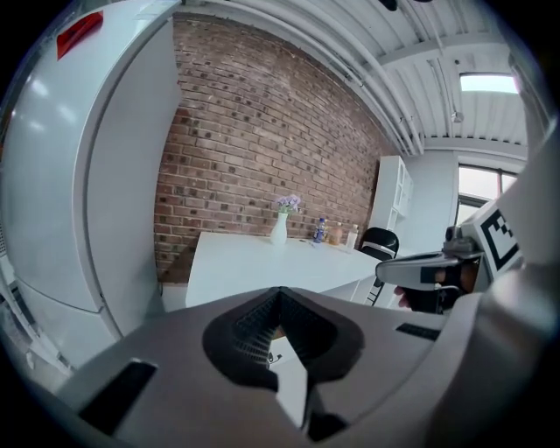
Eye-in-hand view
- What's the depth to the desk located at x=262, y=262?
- 56.6 cm
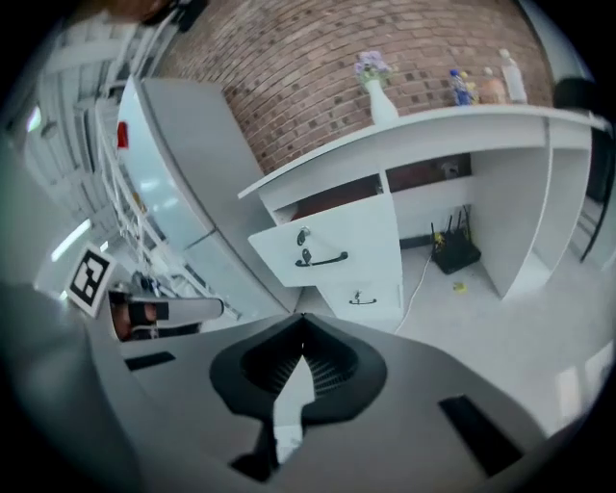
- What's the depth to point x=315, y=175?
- 32.0 cm
